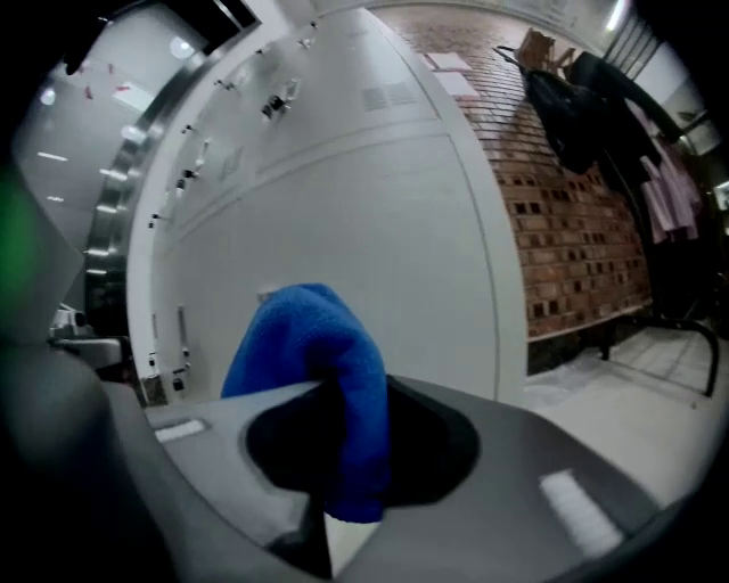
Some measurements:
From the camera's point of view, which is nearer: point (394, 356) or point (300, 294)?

point (300, 294)

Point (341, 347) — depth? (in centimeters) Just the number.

8.7

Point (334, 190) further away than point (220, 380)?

No.

